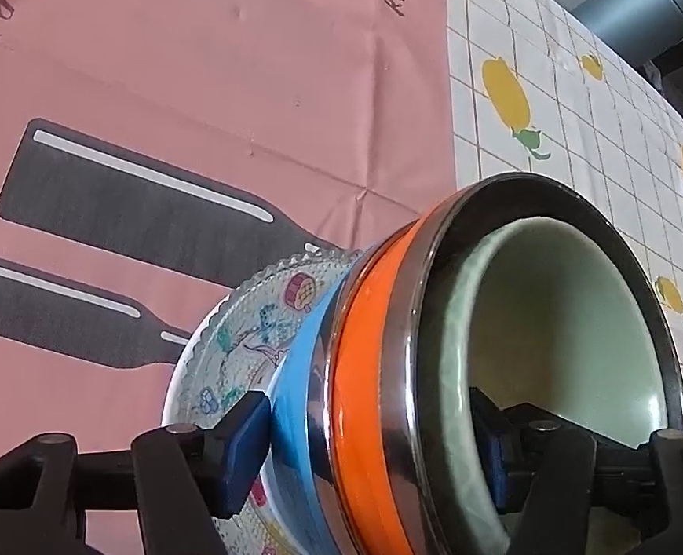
Input: Which one is less deep in the scene, point [346, 480] or point [43, 297]?
Output: point [346, 480]
Input: How far into the scene is point [325, 345], counting from the camera (cm)? Round it. Number only.
Output: 12
Input: Compute the depth of point [222, 399] in camera coordinates. In cm, please. Round it. Number only.
Output: 18
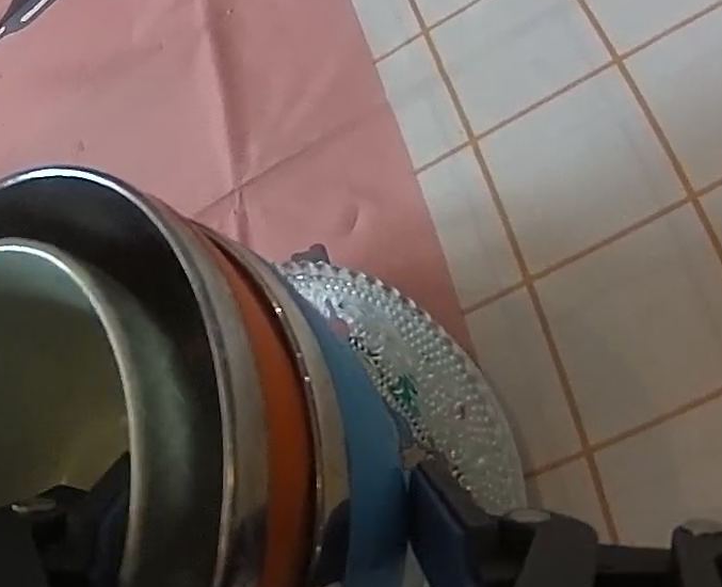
Input: Which one is less deep in the scene, point [316, 208] or point [402, 370]?
Output: point [402, 370]
Input: How far into the scene is point [326, 85], counting from the camera (cm)? Round it. Number only.
Output: 26
Input: Compute the depth of point [504, 386] in camera coordinates. In cm, please. Round it. Number only.
Output: 20
